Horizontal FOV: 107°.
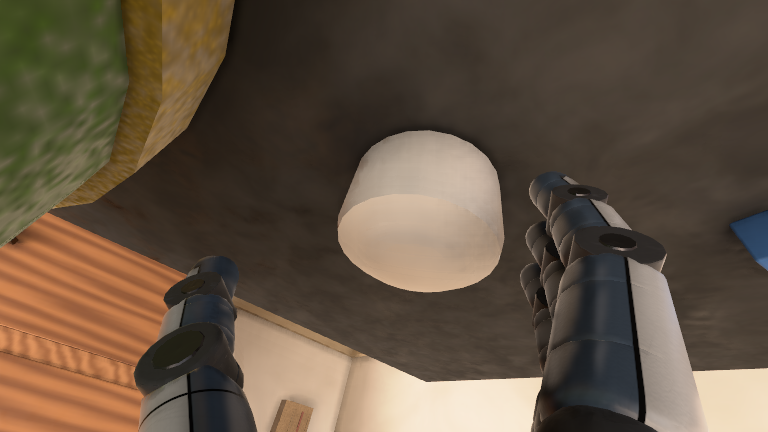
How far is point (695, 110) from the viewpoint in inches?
5.61

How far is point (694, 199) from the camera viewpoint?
7.04 inches

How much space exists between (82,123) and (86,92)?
17 millimetres

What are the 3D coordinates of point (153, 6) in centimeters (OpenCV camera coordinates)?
(-7.8, -7.1, 9.8)

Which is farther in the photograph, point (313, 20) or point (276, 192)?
point (276, 192)

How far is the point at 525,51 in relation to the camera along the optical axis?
0.453 feet

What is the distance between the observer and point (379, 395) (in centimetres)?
166.6

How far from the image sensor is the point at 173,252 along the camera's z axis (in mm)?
396

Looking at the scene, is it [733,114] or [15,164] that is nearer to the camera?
[15,164]

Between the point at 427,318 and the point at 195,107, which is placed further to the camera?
the point at 427,318

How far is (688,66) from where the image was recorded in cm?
13.0

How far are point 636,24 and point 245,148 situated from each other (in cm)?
23.8

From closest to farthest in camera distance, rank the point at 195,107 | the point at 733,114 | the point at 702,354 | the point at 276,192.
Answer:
the point at 733,114
the point at 195,107
the point at 276,192
the point at 702,354

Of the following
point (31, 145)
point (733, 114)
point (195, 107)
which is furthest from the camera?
point (195, 107)

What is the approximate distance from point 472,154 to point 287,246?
0.23 meters

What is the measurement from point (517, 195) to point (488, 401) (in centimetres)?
127.6

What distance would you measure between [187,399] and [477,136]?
0.17 meters

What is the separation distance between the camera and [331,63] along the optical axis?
0.16 m

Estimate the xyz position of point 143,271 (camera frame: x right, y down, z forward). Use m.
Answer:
(-0.800, 0.185, 0.961)

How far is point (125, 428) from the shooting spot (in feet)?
2.61

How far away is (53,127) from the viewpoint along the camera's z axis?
100mm

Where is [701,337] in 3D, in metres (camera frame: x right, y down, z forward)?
(0.321, 0.123, 0.292)

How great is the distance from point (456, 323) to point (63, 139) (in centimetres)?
39.1
